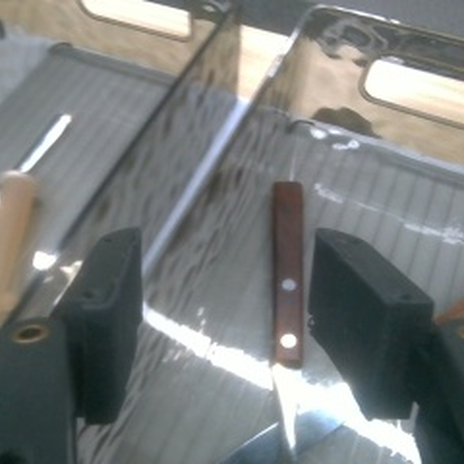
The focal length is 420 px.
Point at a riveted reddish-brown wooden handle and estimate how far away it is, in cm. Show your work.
Pixel: (287, 271)
Endpoints: (288, 182), (288, 366)
Size in the image = 366 - 182 = 184 px
Physical size ≈ 9.4 cm
Depth = focal length · physical size / size in the image = 420 · 9.4 / 184 = 21.5 cm
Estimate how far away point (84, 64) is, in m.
0.304
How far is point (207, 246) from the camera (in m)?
0.189
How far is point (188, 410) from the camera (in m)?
0.186
